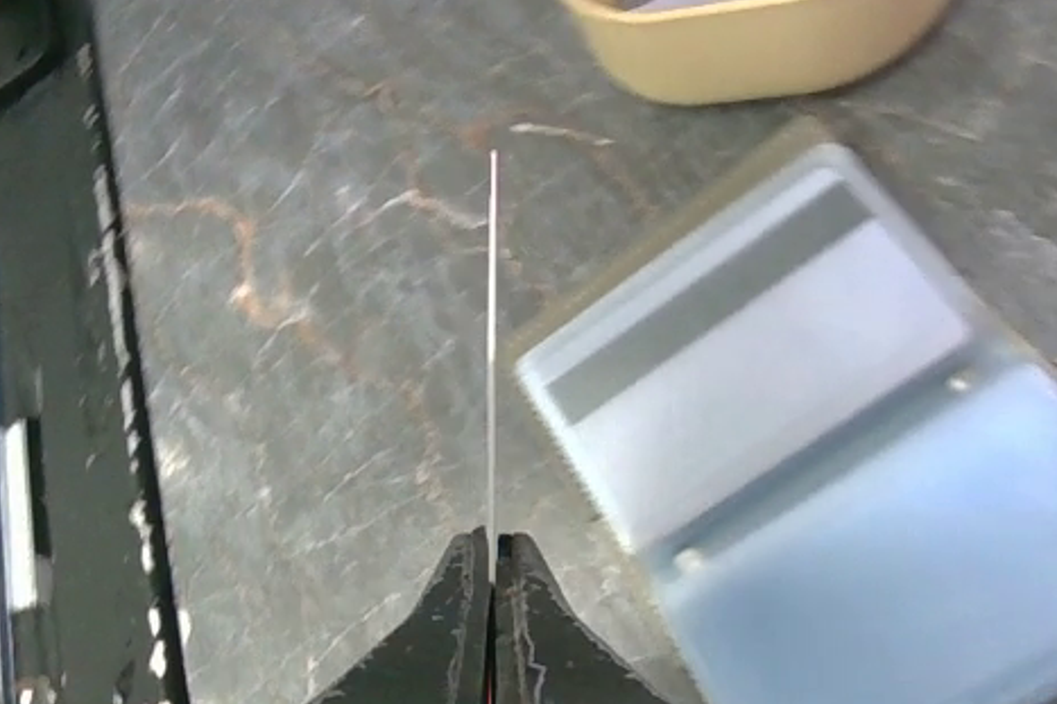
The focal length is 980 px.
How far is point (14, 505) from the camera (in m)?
0.332
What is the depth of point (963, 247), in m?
0.228
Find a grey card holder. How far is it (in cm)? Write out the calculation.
Position in the image: (926, 553)
Endpoints: (708, 700), (1048, 365)
Span in the image = sqrt((1048 - 708)^2 + (700 - 365)^2) = 477 px
Real span ≈ 10.0 cm
Depth = focal length * real span / span in the image = 980 * 10.0 / 477 = 20.5 cm
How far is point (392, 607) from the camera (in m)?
0.261
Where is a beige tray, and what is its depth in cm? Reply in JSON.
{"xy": [786, 44], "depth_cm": 23.2}
